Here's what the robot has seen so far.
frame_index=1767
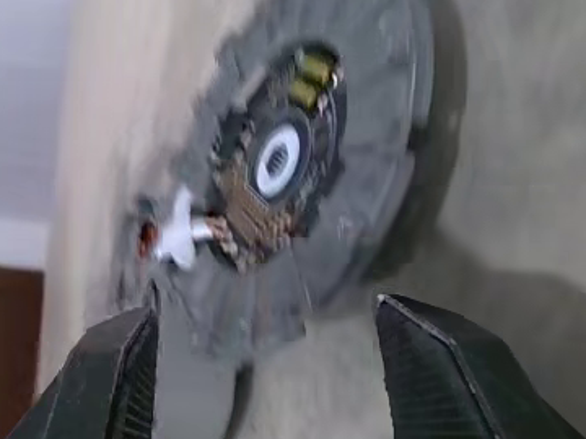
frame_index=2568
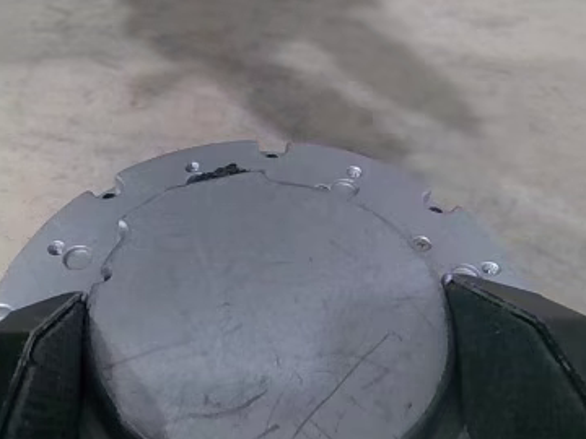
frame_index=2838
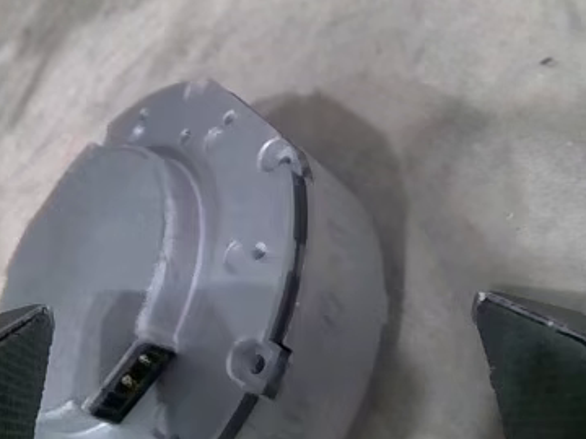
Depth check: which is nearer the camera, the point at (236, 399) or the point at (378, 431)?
the point at (236, 399)
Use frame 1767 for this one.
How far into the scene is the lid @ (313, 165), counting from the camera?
13.6 cm
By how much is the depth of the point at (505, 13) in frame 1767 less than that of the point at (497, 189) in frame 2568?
6.3 cm
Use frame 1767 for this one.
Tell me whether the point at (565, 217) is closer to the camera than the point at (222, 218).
yes
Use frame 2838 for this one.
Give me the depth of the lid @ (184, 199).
10.9 cm
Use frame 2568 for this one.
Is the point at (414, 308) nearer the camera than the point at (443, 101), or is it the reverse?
the point at (414, 308)
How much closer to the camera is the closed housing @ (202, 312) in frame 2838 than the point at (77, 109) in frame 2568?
8.6 cm
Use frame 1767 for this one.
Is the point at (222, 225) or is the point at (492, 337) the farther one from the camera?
the point at (222, 225)
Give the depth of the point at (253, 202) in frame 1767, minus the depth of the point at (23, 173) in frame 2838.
-8.9 cm
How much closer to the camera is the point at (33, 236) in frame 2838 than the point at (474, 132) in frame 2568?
5.6 cm
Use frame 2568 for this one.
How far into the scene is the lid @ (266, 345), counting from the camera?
9.3 cm
